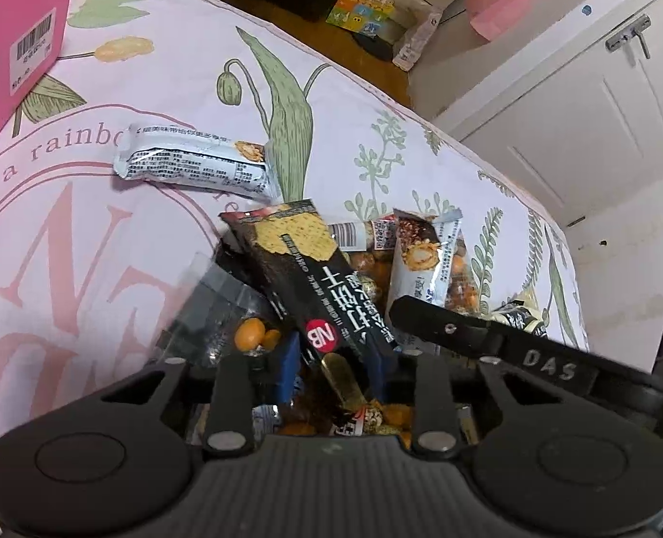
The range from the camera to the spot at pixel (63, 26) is 14 cm.
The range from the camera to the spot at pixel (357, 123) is 31 cm.
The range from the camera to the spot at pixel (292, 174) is 25 cm.
